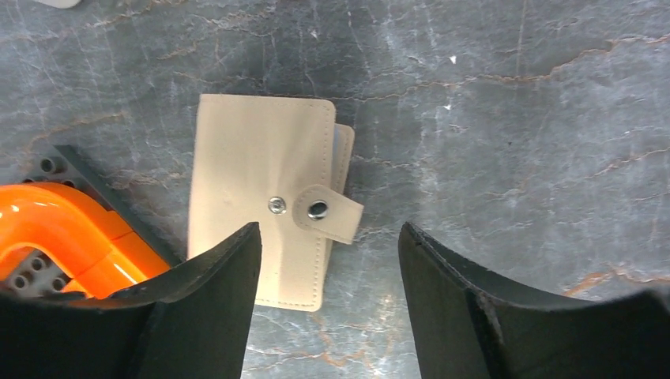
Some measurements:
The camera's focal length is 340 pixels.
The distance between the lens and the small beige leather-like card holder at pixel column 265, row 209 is 16.9 cm.
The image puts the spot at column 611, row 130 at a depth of 17.4 cm.
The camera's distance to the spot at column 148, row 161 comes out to 19.2 cm.
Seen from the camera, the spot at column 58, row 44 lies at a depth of 18.5 cm.
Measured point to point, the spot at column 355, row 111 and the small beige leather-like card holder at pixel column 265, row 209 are 6.9 cm apart.
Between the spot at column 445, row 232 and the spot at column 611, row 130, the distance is 9.9 cm.
